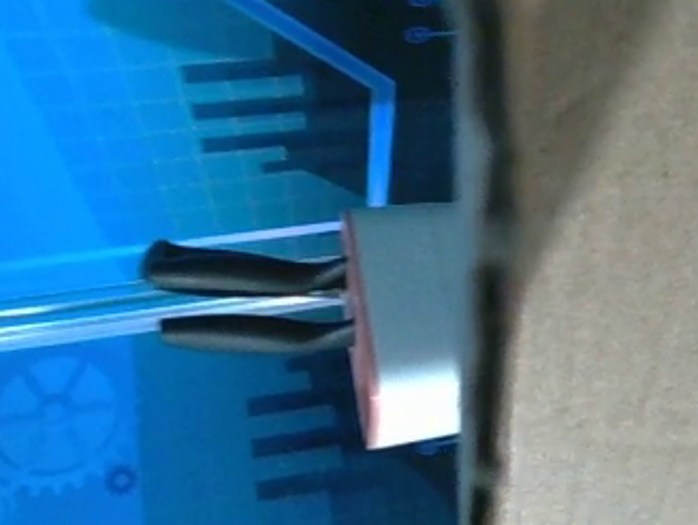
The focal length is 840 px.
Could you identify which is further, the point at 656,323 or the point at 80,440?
the point at 80,440

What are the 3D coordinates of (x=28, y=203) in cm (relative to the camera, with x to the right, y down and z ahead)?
(-26.5, -4.8, 74.3)

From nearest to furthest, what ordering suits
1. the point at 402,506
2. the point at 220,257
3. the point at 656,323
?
the point at 656,323, the point at 220,257, the point at 402,506

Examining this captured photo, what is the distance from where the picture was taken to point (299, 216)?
819 mm

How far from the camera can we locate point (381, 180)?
781 millimetres

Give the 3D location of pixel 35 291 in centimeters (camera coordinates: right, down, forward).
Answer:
(-30.7, 3.0, 87.3)

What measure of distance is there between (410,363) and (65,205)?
16.10 inches

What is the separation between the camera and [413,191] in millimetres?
802

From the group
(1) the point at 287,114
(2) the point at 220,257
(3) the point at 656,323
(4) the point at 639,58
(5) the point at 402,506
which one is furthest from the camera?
(5) the point at 402,506

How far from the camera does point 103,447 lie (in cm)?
83.5

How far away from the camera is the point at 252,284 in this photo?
508 mm

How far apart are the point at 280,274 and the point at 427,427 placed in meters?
0.131

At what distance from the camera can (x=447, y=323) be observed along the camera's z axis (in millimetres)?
475

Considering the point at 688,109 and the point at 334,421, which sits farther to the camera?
the point at 334,421

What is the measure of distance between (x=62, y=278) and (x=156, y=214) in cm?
14.4

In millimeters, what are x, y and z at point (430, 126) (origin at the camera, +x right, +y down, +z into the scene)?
(71, -116, 720)

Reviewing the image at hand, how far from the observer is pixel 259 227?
825 millimetres

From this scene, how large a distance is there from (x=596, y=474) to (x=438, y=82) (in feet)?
1.887

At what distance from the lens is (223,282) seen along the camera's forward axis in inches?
19.67

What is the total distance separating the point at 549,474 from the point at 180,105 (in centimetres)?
58.2

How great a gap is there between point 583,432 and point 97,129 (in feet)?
2.008

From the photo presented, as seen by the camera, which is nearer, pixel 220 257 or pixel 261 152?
pixel 220 257

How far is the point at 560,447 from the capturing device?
11.5 centimetres
